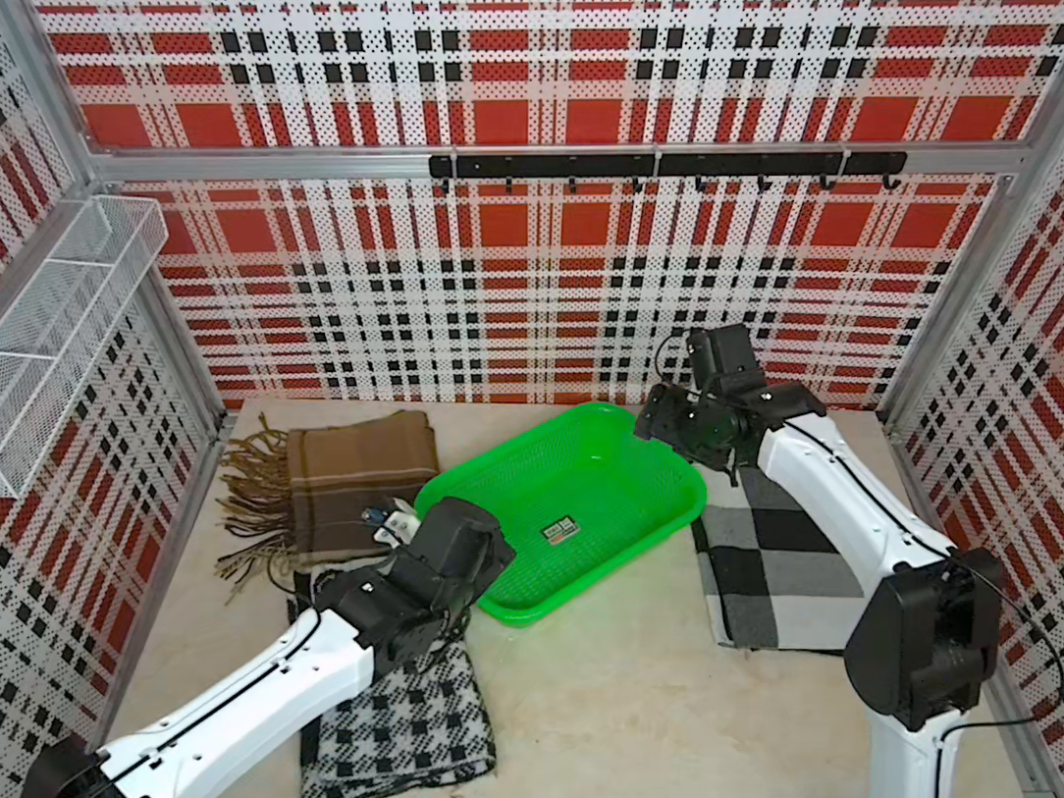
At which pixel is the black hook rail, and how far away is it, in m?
(831, 169), 0.905 m
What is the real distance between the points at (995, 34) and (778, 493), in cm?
62.0
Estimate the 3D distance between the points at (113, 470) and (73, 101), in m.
0.462
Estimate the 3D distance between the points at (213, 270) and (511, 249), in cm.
44.1
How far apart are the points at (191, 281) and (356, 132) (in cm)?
36.3
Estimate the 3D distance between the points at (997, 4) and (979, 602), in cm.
70.2
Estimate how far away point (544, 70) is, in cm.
84.6
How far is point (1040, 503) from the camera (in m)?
0.933
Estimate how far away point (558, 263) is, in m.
1.072
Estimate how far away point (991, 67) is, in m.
0.852
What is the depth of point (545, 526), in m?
1.073
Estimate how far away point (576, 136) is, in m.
0.914
